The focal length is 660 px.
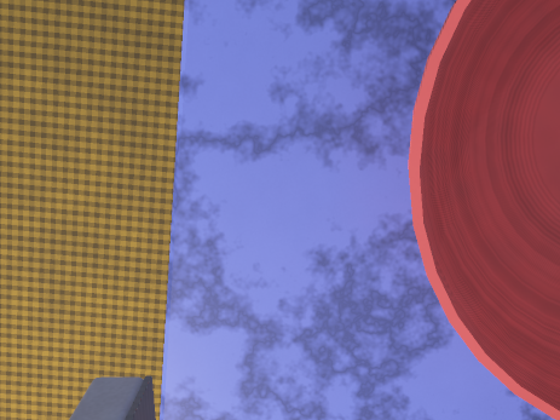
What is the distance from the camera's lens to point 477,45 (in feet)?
0.679

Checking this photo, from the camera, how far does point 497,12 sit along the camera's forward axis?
0.204m

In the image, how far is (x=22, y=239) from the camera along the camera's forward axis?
1013 mm

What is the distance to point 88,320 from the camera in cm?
104.1

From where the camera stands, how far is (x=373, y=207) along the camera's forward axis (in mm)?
248

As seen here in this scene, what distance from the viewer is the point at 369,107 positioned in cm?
23.8

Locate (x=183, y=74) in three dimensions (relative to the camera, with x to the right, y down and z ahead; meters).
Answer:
(-0.035, -0.049, 0.241)

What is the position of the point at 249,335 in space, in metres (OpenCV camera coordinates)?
(-0.012, 0.050, 0.266)

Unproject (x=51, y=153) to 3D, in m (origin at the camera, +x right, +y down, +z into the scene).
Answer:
(-0.327, -0.083, 0.975)

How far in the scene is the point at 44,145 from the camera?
3.191 ft

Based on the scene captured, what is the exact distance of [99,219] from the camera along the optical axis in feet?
3.271

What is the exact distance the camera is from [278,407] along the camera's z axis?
0.896 ft
